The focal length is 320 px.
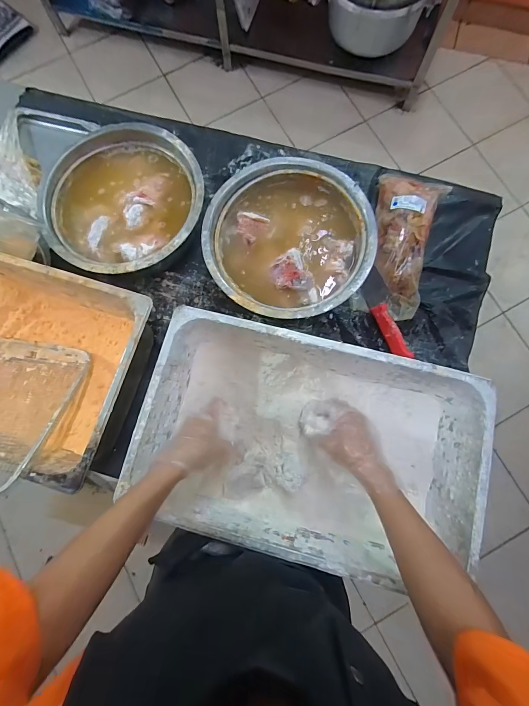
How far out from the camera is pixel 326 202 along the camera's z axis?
2.107ft

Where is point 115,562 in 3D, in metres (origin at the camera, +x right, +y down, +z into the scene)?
(-0.170, 0.239, 0.370)

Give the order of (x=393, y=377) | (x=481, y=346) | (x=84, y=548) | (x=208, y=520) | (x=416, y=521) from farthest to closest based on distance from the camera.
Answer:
(x=481, y=346) → (x=393, y=377) → (x=208, y=520) → (x=416, y=521) → (x=84, y=548)

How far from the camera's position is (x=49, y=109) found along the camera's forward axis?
0.773 meters

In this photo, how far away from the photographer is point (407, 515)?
0.425 metres

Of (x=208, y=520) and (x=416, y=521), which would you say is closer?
(x=416, y=521)

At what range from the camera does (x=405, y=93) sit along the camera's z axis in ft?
5.388

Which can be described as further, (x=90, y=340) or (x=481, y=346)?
(x=481, y=346)

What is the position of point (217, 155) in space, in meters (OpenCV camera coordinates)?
(-0.110, -0.460, 0.754)

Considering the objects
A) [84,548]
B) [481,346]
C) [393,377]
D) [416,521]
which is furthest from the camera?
[481,346]

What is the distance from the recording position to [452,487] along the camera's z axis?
0.528m

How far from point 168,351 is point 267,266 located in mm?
245

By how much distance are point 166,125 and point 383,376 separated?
0.762 m

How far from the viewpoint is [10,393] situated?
638 millimetres

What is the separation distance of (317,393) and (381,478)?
0.693ft

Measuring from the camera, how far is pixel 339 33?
4.946 feet

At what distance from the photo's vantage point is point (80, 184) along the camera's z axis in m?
0.656

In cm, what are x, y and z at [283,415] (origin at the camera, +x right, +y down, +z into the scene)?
(3.6, 11.6, 60.3)

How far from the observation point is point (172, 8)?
5.477 feet

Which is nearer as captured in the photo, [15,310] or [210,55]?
[15,310]

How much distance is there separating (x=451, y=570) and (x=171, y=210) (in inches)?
28.48

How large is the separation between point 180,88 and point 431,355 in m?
2.004

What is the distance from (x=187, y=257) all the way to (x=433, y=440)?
0.616 m
